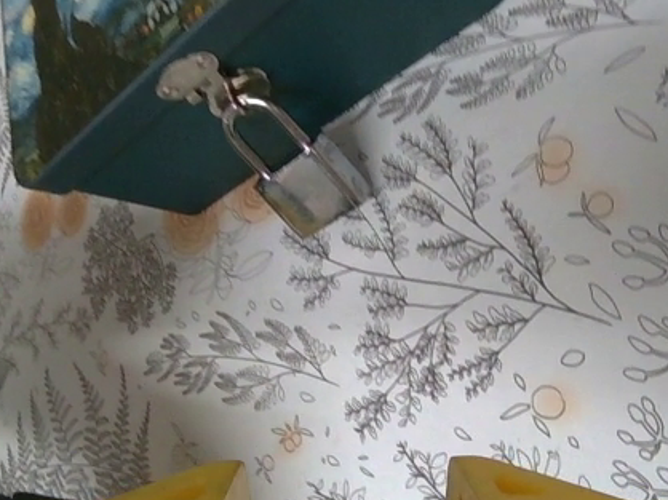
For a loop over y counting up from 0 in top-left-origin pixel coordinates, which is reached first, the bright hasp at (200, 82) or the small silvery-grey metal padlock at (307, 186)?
The bright hasp
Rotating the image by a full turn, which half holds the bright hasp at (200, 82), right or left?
Left
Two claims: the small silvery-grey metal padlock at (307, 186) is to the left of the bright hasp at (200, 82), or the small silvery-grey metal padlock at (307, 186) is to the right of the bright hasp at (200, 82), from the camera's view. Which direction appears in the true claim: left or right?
Right
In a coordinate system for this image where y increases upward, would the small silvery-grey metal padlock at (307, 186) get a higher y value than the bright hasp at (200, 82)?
No
